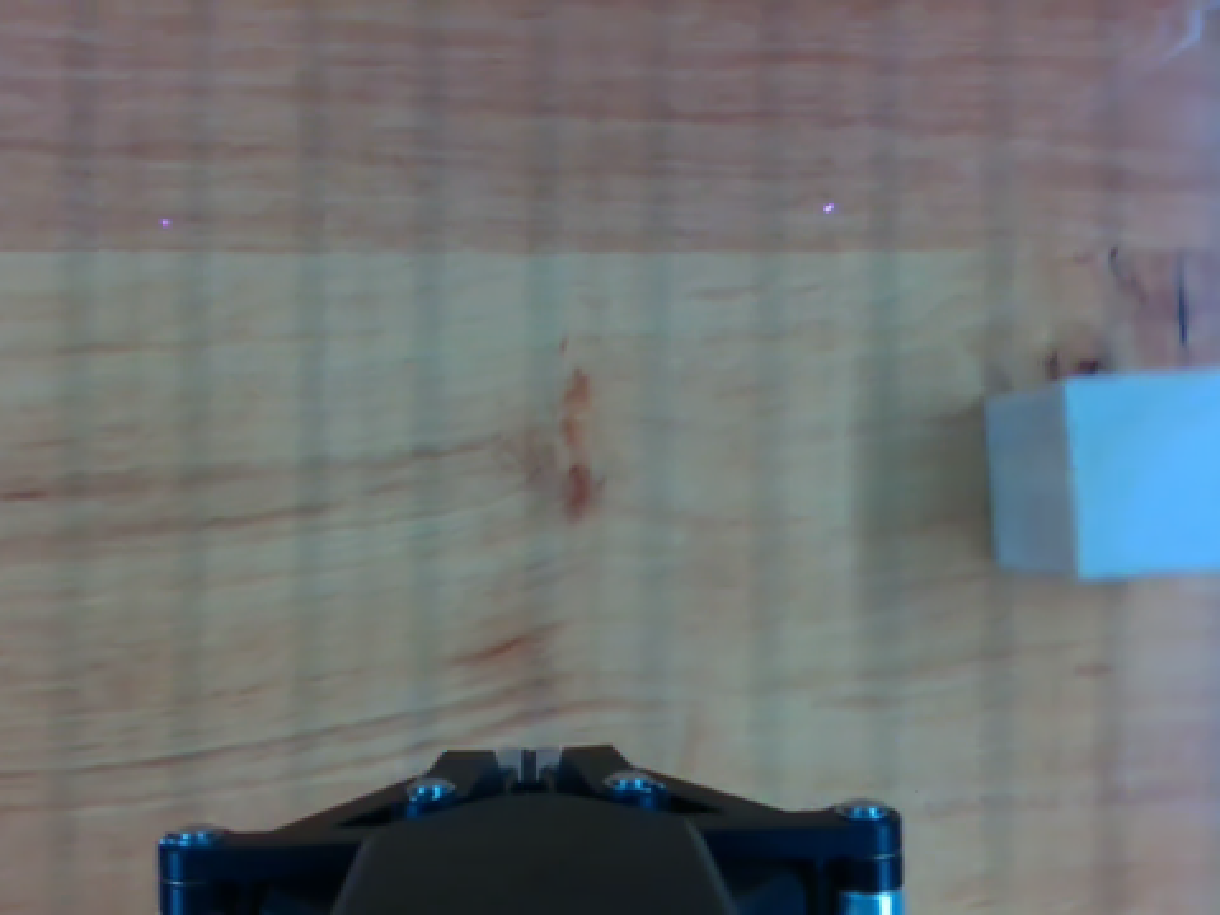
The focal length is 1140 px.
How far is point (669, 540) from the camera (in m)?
0.40
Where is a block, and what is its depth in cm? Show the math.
Pixel: (1124, 453)
Edges: (1119, 373), (1131, 579)
Size in pixels = √((1131 - 1119)² + (579 - 373)²) = 206 px
Real size ≈ 6.1 cm
Distance from the camera = focal length · real size / size in pixels = 1140 · 6.1 / 206 = 33.8 cm
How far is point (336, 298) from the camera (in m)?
0.40
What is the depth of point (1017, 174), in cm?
40.8
